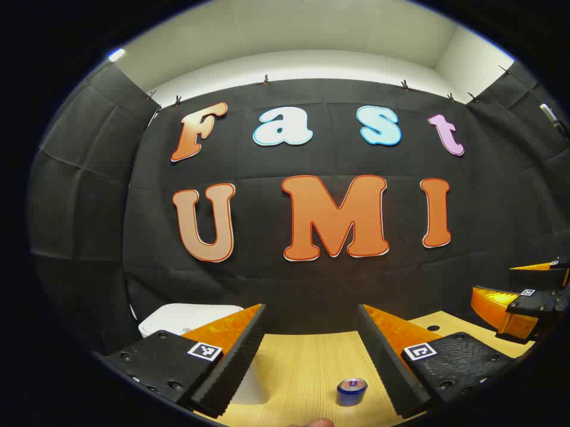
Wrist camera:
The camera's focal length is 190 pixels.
<question>Compute the depth of point (x=291, y=234) in camera coordinates. (Unit: centimeters) Answer in a sentence.</question>
<answer>Its depth is about 66.0 cm.</answer>
<question>How far is point (x=364, y=268) from where the picture was taken in centimeters? Tell me briefly.</question>
<answer>Roughly 62.3 cm.</answer>
<question>please estimate depth for point (x=281, y=89)
(Unit: centimeters) Answer in a sentence.</question>
<answer>I'd say 82.2 cm.</answer>
<question>Check which of point (x=439, y=151) and point (x=205, y=124) is farther from the camera. Answer in a sentence.</question>
<answer>The farther one is point (x=205, y=124).</answer>
<question>is point (x=436, y=250) closer than 100 cm to the camera
Return a boolean.</question>
<answer>True</answer>
<question>Estimate the distance that separates point (x=436, y=250) and point (x=364, y=268). (Unit: centimeters) Tell me briefly.</question>
<answer>Approximately 34.2 cm.</answer>
<question>Range to point (x=458, y=133) in centimeters? Tell me briefly.</question>
<answer>Roughly 61.1 cm.</answer>
<question>I need the actual distance from point (x=439, y=151) to point (x=458, y=133), not the on-screen one. (Unit: centimeters) Tell me briefly.</question>
<answer>About 27.4 cm, straight-line.</answer>
